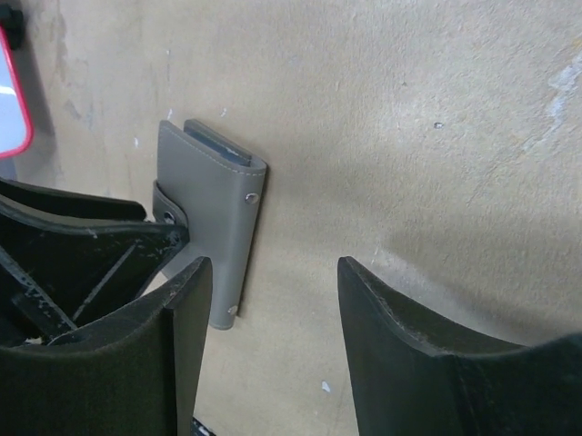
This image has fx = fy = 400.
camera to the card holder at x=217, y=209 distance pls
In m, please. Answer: It's roughly 0.20 m from the lens.
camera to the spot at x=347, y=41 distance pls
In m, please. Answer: It's roughly 0.15 m from the lens.
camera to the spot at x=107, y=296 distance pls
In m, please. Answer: It's roughly 0.19 m from the lens.
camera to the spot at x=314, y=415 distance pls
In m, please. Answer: It's roughly 0.21 m from the lens.
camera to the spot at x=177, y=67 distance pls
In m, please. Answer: It's roughly 0.23 m from the lens.
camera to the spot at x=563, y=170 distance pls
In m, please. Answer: It's roughly 0.11 m from the lens.
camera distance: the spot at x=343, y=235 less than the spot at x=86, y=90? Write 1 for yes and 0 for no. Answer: 1
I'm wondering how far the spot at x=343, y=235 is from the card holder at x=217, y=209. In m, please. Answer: Just about 0.07 m.
